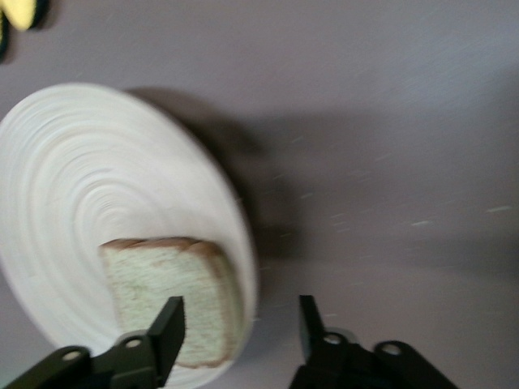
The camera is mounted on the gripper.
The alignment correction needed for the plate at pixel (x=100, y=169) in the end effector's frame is 14 centimetres left and 7 centimetres up.
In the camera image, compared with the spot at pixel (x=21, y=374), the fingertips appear higher.
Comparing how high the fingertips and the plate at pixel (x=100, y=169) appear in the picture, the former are lower.
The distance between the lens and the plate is 30 centimetres.
